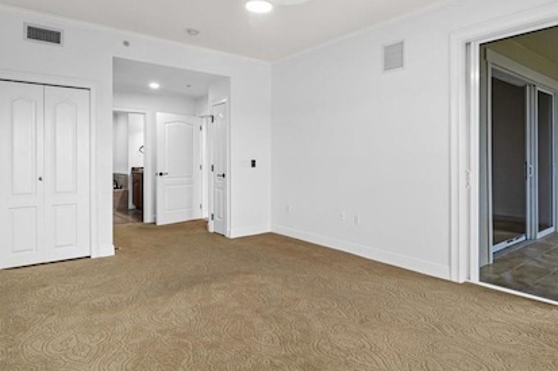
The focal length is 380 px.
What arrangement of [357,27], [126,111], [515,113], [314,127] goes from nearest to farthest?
[515,113]
[357,27]
[314,127]
[126,111]

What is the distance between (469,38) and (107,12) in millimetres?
4041

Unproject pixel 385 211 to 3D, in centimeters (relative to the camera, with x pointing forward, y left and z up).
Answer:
(462, -133, -32)

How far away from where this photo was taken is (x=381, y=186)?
4667 mm

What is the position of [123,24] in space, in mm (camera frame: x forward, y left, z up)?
(5095, 1897, 2023)

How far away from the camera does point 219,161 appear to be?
22.3ft

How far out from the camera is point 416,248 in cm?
423

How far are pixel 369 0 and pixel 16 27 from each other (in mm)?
3994

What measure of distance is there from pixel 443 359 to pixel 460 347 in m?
0.22

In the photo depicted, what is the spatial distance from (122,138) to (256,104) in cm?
657

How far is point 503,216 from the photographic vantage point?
4.04 meters

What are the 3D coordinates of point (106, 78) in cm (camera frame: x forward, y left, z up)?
(534, 219, 140)

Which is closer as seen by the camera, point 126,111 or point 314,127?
point 314,127

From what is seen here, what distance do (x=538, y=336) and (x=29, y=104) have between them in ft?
18.7

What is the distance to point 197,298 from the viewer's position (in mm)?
3721

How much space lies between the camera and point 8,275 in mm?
4676

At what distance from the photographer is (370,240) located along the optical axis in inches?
191

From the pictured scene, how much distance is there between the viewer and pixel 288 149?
6312 mm

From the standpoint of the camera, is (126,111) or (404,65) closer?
(404,65)

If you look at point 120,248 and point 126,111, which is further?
point 126,111

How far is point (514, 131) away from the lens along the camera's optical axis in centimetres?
383

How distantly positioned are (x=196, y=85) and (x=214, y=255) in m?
3.34

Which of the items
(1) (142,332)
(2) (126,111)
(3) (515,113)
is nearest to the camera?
(1) (142,332)
